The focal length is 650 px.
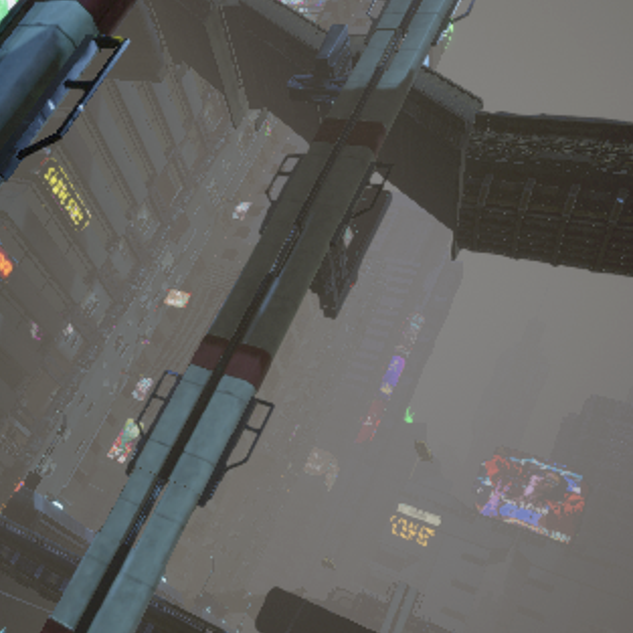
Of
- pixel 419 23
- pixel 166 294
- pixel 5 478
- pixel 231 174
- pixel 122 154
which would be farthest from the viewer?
pixel 231 174

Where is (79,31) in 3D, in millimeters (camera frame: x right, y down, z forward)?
(-3366, -3921, 9191)

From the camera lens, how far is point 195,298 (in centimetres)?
6540

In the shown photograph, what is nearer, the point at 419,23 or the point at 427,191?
the point at 419,23

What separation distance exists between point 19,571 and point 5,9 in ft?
71.7

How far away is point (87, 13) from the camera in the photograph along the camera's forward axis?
30.6 ft

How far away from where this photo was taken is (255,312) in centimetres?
1933

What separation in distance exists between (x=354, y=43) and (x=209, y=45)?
757 cm

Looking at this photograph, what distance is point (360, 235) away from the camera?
94.9ft

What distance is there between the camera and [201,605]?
60417 mm

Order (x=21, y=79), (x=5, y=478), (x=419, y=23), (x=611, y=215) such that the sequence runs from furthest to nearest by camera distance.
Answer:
(x=5, y=478), (x=419, y=23), (x=611, y=215), (x=21, y=79)

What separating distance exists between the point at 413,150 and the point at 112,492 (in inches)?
1605

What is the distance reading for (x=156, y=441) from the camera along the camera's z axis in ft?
56.3

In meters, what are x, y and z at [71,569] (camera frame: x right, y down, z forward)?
(-9.38, 9.68, 22.48)

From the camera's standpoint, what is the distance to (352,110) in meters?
23.5

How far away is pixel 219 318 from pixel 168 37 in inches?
980

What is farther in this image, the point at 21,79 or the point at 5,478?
the point at 5,478

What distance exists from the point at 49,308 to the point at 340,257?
76.5 feet

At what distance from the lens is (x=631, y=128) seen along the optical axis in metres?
22.4

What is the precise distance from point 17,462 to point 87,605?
31.7 m

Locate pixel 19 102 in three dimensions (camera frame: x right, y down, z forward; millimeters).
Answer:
(-3966, -2812, 8427)

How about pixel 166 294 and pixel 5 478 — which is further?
pixel 166 294

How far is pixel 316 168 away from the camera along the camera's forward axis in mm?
22248
